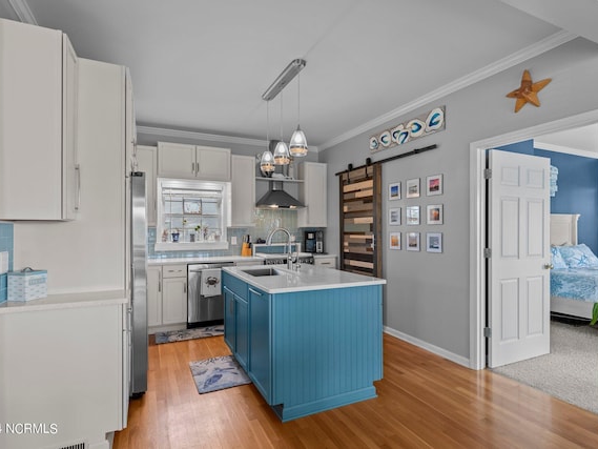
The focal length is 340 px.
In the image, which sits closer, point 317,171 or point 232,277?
point 232,277

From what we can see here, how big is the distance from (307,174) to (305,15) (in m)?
3.34

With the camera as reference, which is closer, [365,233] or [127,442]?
[127,442]

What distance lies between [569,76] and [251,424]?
3352mm

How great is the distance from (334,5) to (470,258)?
2450 millimetres

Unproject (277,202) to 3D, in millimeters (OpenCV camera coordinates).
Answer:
(-311, -328, 5075)

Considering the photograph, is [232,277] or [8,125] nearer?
[8,125]

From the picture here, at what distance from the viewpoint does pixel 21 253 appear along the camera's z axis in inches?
81.9

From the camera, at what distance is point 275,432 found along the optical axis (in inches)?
87.5

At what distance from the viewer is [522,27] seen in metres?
2.43

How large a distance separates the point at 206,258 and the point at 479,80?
390 cm

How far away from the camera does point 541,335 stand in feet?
11.7

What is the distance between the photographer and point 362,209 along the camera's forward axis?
4795 mm

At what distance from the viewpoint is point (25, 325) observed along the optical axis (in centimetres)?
181

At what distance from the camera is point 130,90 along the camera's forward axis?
94.3 inches

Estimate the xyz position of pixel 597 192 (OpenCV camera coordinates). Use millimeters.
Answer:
(5160, -545, 5905)

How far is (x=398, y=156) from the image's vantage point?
4084 mm

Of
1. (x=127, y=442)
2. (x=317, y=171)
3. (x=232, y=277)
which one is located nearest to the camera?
(x=127, y=442)

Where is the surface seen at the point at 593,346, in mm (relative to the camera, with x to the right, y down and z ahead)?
(3222, 1334, 3741)

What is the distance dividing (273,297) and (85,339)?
43.8 inches

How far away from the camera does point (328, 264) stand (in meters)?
5.46

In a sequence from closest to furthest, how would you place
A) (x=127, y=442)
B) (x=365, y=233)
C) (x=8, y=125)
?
(x=8, y=125)
(x=127, y=442)
(x=365, y=233)

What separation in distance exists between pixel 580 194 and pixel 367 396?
5.65 meters
